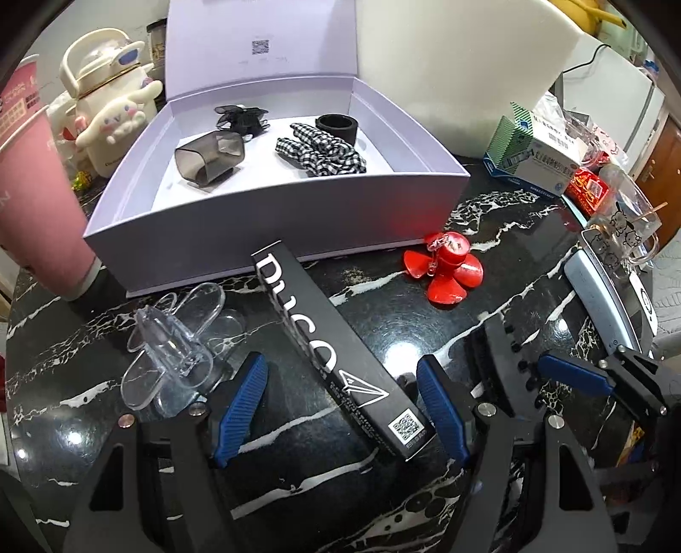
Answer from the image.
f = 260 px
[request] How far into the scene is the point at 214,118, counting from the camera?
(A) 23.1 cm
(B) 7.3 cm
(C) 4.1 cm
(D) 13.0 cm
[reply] A
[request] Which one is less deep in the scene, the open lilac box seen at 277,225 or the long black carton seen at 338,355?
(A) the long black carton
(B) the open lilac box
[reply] A
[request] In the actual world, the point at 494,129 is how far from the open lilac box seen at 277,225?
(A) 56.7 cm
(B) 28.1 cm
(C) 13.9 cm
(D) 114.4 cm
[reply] B
